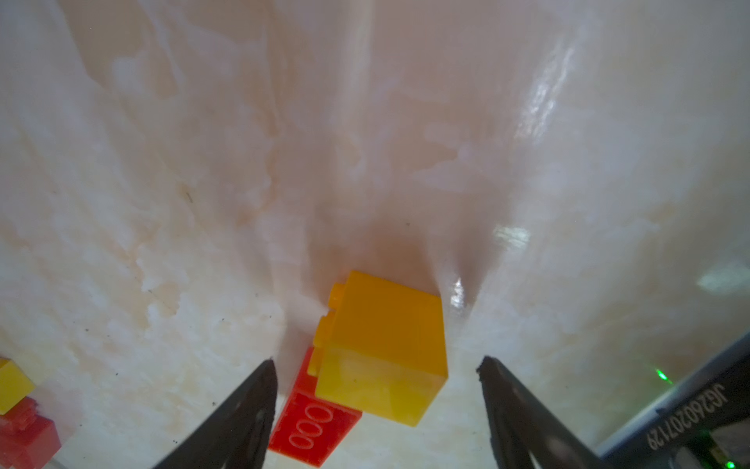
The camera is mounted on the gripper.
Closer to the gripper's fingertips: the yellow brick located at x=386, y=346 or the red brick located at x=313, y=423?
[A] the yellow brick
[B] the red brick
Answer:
[A] the yellow brick
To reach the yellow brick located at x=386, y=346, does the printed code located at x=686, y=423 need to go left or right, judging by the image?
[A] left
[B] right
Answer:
[A] left
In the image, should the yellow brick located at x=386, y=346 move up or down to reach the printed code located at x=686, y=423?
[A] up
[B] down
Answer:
[B] down
